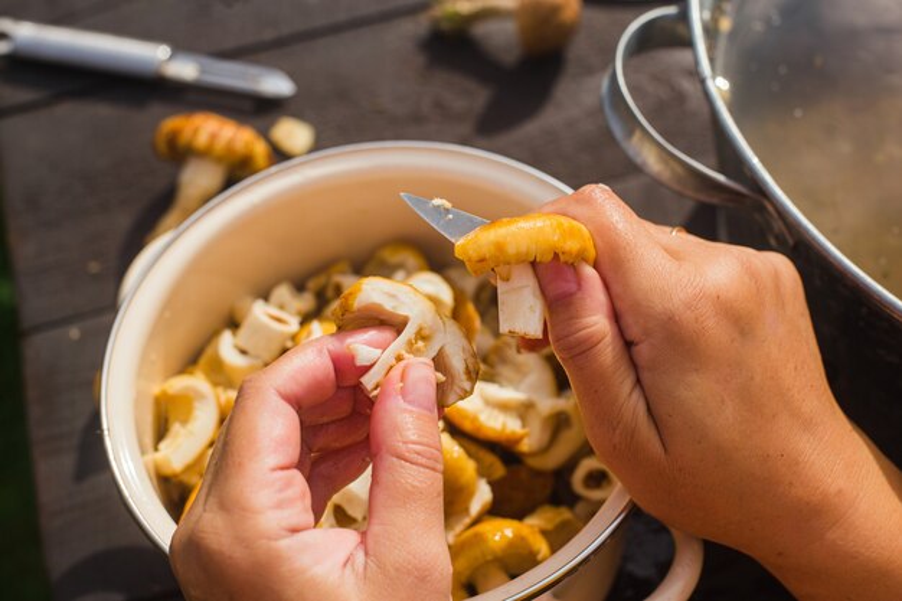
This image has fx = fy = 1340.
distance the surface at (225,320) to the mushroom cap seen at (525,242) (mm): 209
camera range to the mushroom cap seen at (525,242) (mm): 443
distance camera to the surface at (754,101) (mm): 578
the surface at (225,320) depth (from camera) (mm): 607
